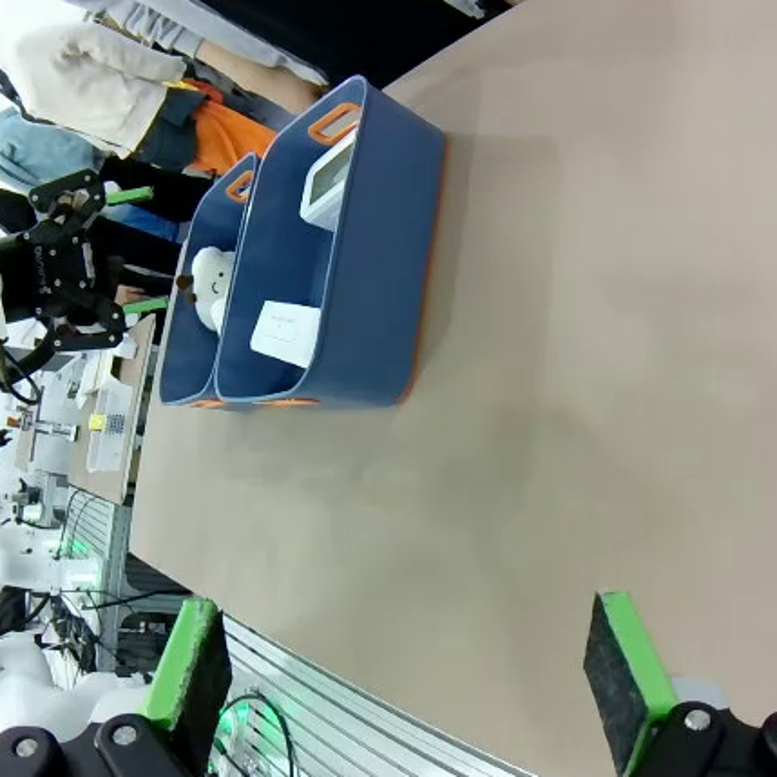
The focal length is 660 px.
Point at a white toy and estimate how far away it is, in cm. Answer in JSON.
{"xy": [211, 268], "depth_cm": 76.9}
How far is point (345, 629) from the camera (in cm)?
54.1
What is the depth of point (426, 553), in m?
0.475
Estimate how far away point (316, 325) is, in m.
0.493
